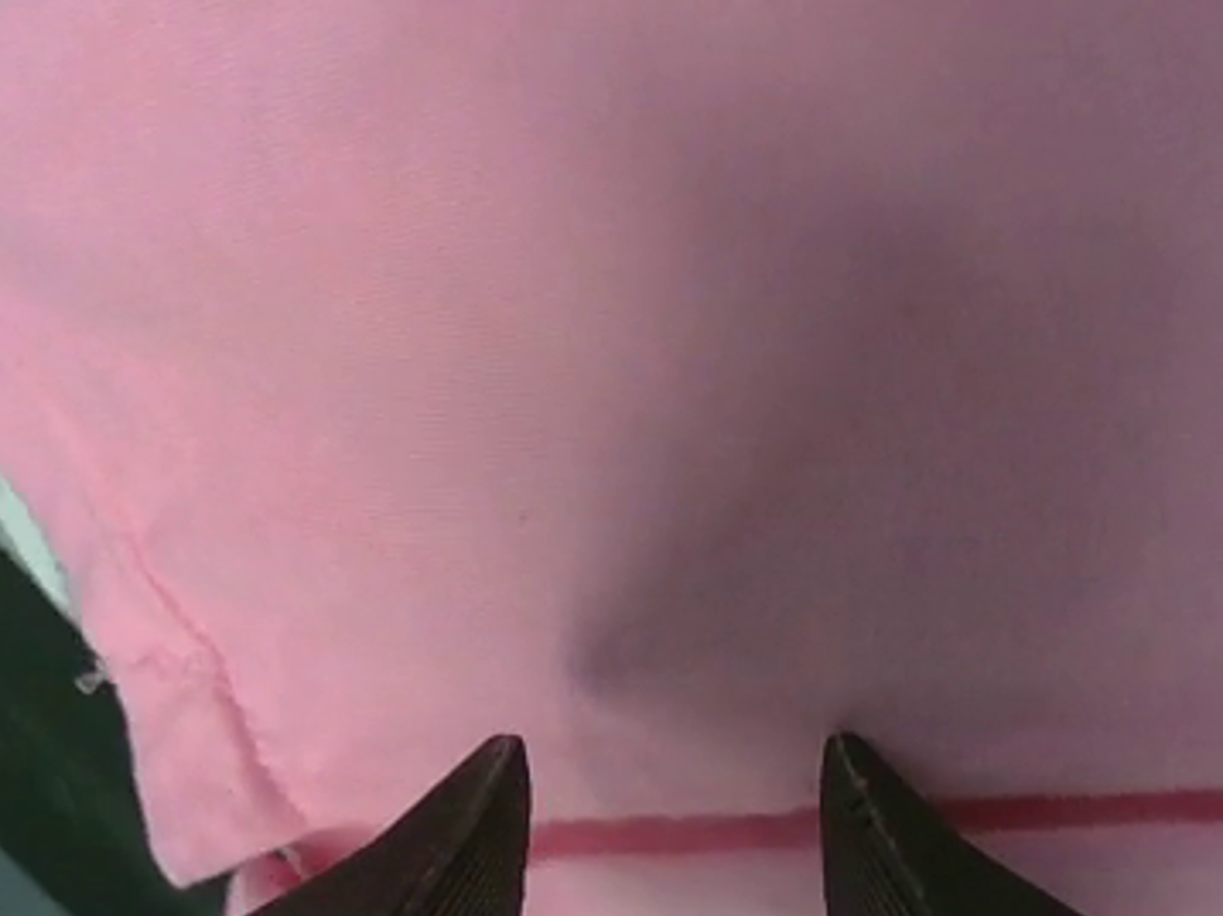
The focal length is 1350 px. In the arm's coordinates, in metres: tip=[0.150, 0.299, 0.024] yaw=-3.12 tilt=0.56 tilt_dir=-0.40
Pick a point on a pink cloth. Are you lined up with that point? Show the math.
Pink cloth: pixel (1067, 275)
Spot straight below the gripper: (705, 722)
Gap right in the picture ≈ 0.032 m
Gap up in the picture ≈ 0.062 m
Picture right, in the arm's axes = (cos(yaw), sin(yaw)) = (cos(-3.12), sin(-3.12)) = (-1.000, -0.022)
Picture up, in the arm's axes = (-sin(yaw), cos(yaw)) = (0.022, -1.000)
Move = gap right × picture right + gap up × picture up = 0.032 × (-1.000, -0.022) + 0.062 × (0.022, -1.000) = (-0.031, -0.063) m
New position = tip + move = (0.150, 0.299) + (-0.031, -0.063) = (0.119, 0.236) m
Length of the move = √((-0.031)² + (-0.063)²) = 0.070 m
Lined up (within 0.02 m)? 0.070 ≥ 0.02, so no
